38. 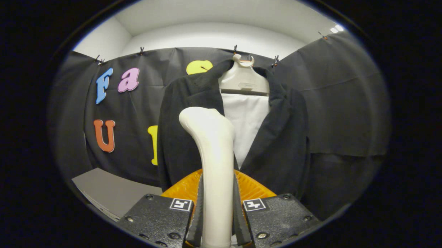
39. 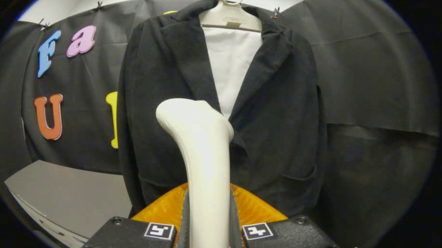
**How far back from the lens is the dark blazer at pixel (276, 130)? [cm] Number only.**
24

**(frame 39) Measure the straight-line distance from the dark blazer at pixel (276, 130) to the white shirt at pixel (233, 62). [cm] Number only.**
14

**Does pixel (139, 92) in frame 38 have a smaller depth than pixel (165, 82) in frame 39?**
Nope

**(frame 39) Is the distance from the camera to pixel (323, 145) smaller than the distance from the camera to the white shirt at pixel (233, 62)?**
Nope

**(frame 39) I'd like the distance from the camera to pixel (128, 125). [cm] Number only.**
25

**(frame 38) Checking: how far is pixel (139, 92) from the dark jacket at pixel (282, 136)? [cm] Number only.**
88

